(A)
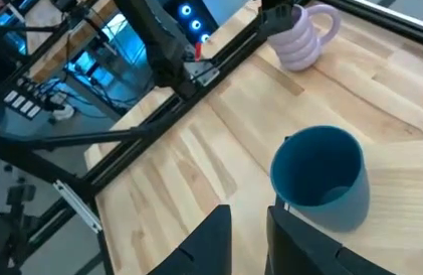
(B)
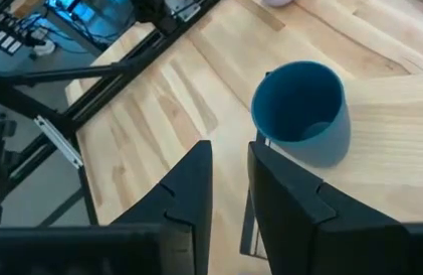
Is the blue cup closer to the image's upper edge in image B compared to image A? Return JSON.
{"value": "yes"}
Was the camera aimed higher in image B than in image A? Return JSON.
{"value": "no"}
